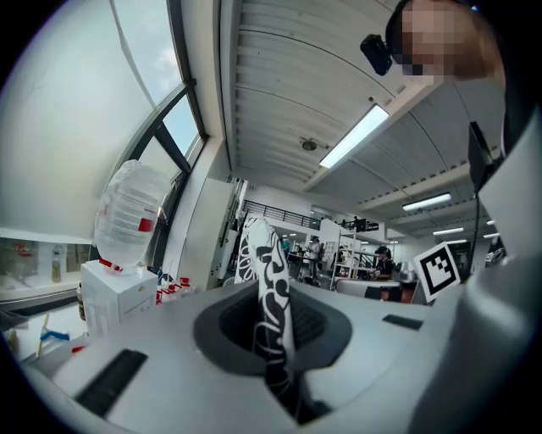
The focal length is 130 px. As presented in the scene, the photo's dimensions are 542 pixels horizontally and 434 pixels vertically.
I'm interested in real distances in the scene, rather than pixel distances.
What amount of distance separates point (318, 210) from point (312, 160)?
122.32 inches

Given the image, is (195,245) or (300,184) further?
(300,184)

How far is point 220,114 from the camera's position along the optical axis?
4.463 ft

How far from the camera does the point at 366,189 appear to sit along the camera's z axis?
8.668 feet

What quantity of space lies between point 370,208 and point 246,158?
12.810ft

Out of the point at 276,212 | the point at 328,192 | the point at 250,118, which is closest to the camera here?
the point at 250,118

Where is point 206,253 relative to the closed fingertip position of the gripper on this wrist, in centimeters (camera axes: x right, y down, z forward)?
(-78.4, 38.8, 135.7)

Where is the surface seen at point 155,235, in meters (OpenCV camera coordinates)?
(-1.439, 0.224, 1.304)

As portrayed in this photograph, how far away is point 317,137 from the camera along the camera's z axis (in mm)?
1727

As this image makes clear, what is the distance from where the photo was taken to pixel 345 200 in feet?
11.177

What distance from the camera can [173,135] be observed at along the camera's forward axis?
3.584 feet

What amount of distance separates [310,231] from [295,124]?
13.511ft

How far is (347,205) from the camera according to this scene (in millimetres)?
3394

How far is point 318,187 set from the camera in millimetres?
3195

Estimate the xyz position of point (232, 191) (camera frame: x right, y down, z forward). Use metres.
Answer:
(-0.508, -0.370, 1.731)

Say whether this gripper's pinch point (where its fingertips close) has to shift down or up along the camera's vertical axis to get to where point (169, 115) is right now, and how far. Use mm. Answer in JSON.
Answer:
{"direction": "up", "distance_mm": 1097}

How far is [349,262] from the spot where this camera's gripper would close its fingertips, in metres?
3.749

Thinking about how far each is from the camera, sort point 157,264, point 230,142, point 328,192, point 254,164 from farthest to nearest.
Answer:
point 328,192 > point 254,164 > point 230,142 > point 157,264

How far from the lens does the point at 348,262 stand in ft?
9.889

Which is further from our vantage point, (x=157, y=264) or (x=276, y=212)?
(x=276, y=212)

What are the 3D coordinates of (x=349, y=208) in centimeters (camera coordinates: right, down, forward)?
(236.7, -25.4, 339.3)

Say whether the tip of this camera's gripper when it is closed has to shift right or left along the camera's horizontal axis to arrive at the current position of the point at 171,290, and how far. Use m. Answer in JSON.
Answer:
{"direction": "left", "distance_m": 0.948}

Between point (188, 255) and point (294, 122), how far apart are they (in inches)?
90.57

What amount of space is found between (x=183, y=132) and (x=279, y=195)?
4.583 metres

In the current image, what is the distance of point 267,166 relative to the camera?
283.1 centimetres

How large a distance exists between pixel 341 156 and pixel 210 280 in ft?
8.120

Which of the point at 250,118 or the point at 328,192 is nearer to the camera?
the point at 250,118
